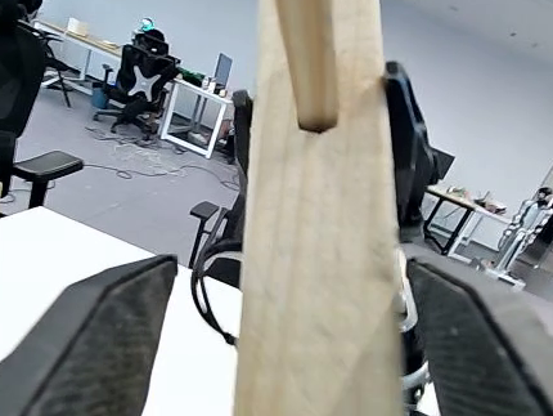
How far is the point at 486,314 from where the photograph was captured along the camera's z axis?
6.4cm

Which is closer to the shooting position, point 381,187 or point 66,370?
point 66,370

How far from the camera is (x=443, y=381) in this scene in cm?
7.4

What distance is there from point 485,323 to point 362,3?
0.102 m

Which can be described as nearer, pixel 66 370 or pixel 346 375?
pixel 66 370

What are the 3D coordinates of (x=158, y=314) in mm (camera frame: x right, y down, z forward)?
(-26, 24, 85)

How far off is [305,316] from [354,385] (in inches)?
0.72

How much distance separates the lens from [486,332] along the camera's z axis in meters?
0.062

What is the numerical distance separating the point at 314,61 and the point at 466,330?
0.066 meters

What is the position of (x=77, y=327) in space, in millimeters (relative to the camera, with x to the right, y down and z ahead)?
(-32, 19, 62)

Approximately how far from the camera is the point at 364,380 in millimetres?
82

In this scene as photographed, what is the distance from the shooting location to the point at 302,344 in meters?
0.087

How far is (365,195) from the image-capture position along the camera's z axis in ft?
0.321

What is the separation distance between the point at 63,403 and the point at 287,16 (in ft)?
0.261

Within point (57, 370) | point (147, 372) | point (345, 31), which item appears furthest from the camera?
point (345, 31)

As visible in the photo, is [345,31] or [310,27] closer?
[310,27]

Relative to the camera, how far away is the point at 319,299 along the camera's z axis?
9.2cm

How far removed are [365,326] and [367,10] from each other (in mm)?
94

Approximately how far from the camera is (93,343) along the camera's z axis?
2.51 inches

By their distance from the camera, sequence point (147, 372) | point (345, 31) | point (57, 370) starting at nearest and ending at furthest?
point (57, 370)
point (147, 372)
point (345, 31)

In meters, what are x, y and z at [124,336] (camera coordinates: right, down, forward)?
(-0.029, 0.024, 0.072)

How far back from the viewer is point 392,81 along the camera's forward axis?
0.408 feet
